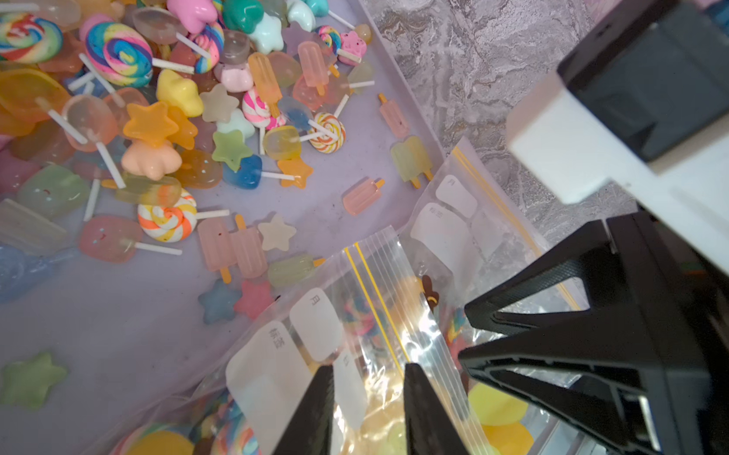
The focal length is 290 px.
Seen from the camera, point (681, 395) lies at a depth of 0.09 m.
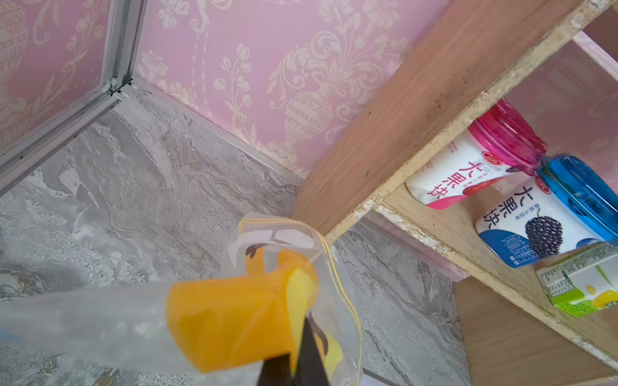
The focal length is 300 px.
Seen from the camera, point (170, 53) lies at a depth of 0.49 m.
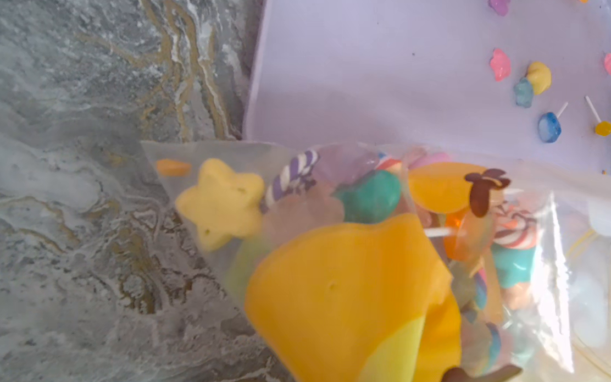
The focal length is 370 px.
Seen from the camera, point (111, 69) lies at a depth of 0.15 m.
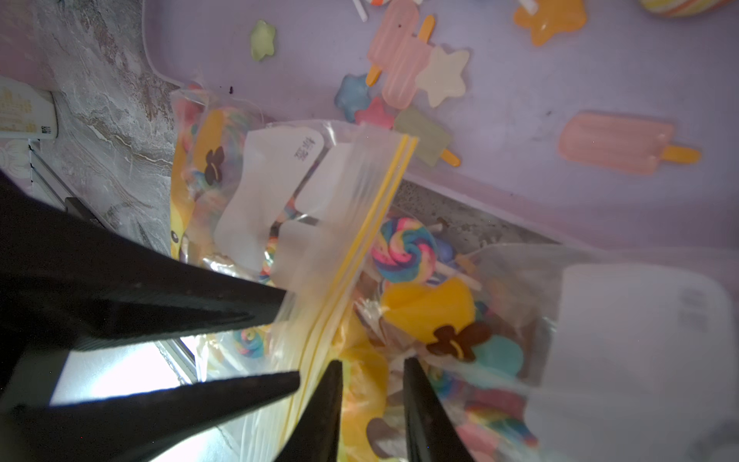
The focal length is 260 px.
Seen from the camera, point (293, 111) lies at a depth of 0.15 m.
